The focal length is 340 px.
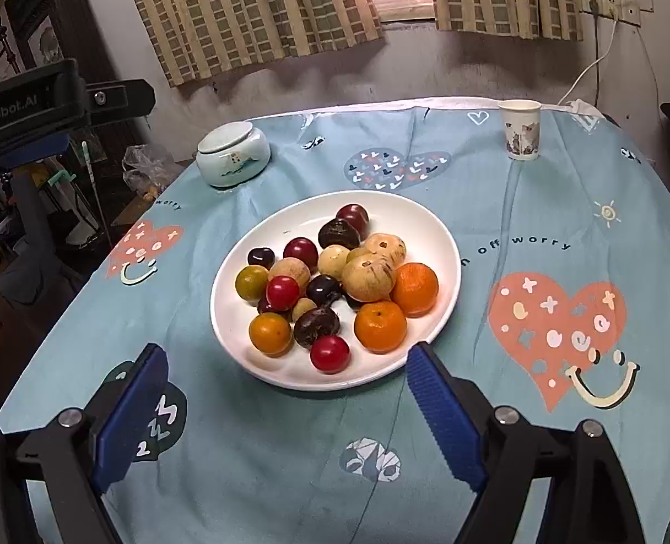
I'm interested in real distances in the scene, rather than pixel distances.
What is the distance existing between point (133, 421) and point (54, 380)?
41.8 cm

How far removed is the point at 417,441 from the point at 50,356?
1.618 ft

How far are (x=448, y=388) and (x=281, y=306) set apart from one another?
8.93 inches

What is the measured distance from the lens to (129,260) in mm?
471

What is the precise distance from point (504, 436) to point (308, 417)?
0.22 meters

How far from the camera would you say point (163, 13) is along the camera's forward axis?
90.5 centimetres

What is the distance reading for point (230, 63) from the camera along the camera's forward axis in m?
1.05

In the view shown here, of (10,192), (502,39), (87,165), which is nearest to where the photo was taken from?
(502,39)

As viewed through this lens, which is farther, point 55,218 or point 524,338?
point 55,218

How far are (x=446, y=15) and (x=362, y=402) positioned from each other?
987 mm

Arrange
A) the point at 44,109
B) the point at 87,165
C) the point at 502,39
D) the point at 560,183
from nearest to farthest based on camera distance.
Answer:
the point at 44,109 < the point at 560,183 < the point at 502,39 < the point at 87,165

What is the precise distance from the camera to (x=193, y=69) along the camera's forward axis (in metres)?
1.07

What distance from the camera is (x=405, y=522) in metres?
0.19

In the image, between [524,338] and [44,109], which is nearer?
[44,109]

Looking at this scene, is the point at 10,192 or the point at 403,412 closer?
the point at 403,412

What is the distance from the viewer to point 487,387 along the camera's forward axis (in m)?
0.25

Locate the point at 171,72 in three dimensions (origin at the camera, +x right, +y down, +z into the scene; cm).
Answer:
(-64.6, -81.9, 108.8)

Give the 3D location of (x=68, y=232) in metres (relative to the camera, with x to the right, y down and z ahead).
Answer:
(-2.028, -0.285, 1.994)

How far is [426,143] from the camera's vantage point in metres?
0.52

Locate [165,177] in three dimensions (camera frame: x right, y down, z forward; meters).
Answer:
(-0.630, -0.356, 1.119)

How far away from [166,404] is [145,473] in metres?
0.08

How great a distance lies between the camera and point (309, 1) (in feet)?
2.62

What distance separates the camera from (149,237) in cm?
50.3
